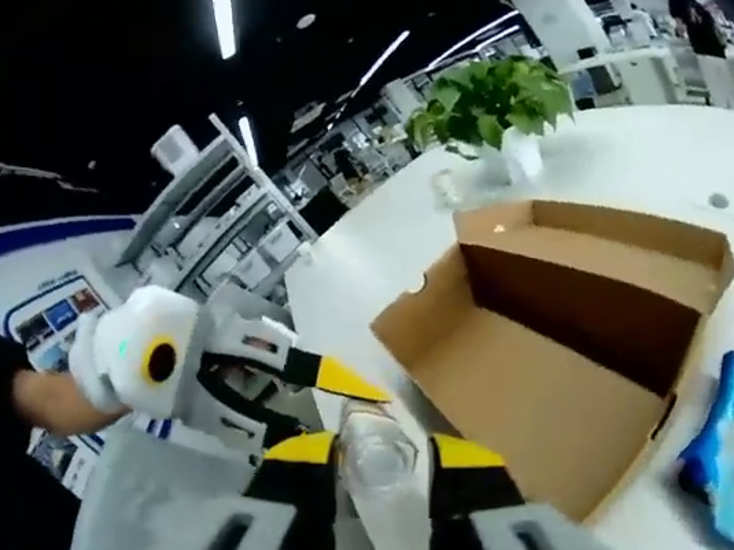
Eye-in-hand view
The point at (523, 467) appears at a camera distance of 0.171 m.
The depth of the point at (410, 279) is 0.554 m.
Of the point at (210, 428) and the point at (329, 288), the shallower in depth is the point at (210, 428).
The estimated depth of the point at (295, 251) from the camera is 2.206 m.
